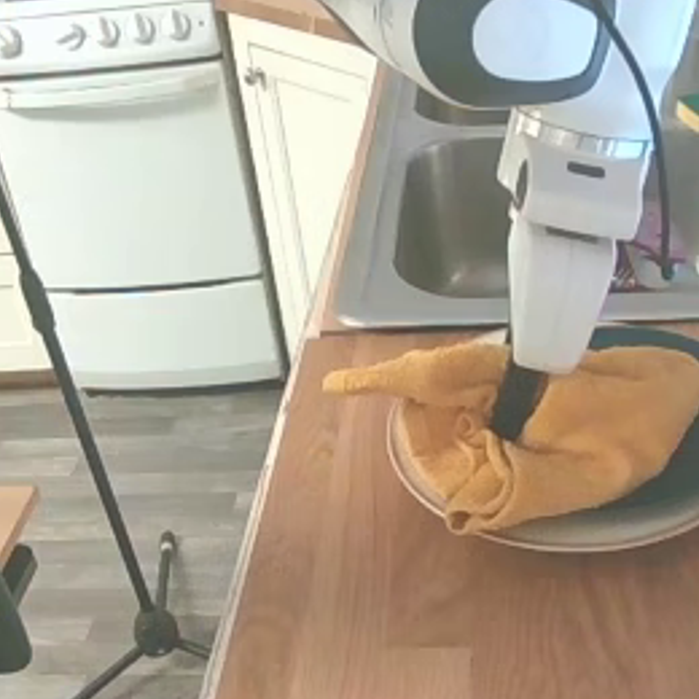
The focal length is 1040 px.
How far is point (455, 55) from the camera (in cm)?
52.2
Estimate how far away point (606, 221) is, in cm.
55.6
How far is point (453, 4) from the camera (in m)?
0.513
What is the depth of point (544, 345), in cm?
57.4
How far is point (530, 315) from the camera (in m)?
0.570
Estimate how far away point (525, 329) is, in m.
0.573
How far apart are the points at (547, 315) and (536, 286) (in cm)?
1.8
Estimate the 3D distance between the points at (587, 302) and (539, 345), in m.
0.036
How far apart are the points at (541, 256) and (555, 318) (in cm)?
3.5
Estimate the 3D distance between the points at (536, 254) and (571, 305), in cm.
3.4
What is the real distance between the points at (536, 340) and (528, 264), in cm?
4.3
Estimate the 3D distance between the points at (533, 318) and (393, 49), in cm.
16.5
